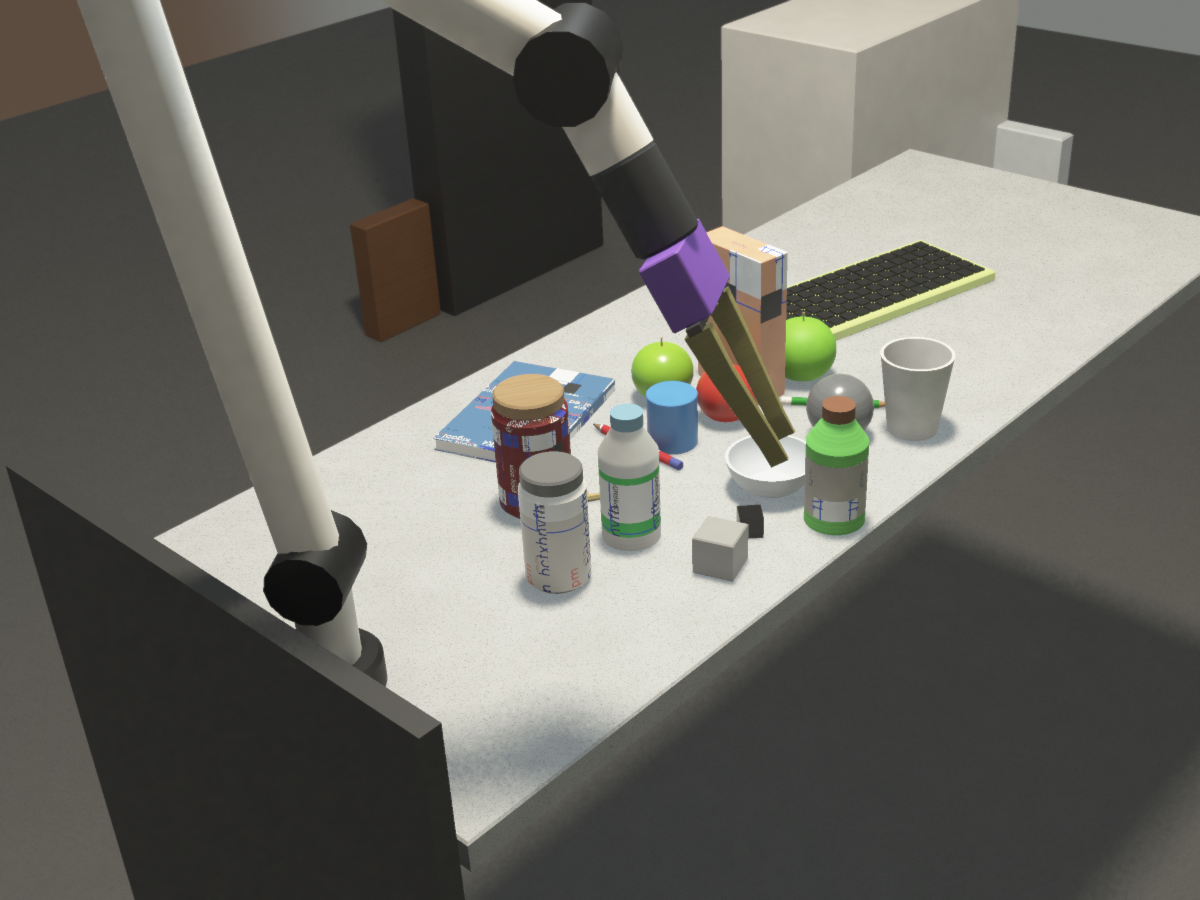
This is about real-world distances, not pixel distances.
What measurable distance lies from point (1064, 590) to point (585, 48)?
6.833ft

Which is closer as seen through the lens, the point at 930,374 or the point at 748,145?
the point at 930,374

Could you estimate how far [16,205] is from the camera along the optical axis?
4727 mm

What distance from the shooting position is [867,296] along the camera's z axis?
177.9 cm

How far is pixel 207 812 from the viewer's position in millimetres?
1314

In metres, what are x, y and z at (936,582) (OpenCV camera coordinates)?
(0.635, 0.250, 2.799)

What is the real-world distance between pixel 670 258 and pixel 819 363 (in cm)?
66.9

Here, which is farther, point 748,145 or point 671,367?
point 748,145

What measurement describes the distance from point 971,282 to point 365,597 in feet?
2.909

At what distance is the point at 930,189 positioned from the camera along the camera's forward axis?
2107mm

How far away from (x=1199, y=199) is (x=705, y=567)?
11.546 feet

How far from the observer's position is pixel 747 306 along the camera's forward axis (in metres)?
1.553

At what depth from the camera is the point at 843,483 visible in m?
1.354

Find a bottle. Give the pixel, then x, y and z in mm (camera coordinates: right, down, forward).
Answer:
(836,470), at (215, 19, 1347)

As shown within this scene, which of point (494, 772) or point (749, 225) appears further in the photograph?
point (749, 225)

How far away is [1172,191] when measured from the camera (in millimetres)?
4387

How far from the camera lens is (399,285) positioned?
3752 mm

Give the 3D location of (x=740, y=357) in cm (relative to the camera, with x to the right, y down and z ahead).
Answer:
(10.1, -6.7, 107.0)
